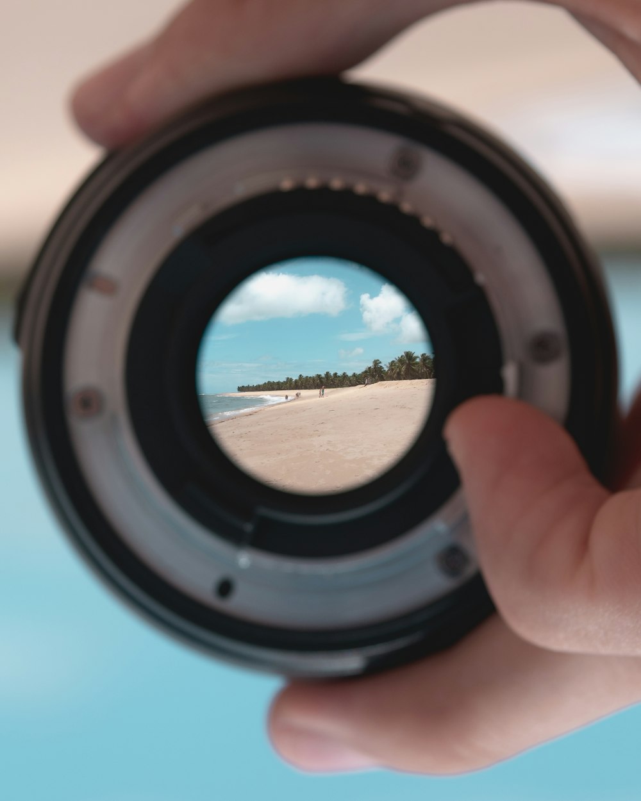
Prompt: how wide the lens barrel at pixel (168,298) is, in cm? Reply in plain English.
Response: To grasp the lens barrel at pixel (168,298), the gripper must open about 7 centimeters.

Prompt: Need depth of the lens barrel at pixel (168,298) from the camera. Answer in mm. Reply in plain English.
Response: The estimated depth of the lens barrel at pixel (168,298) from the camera is 129 millimeters.

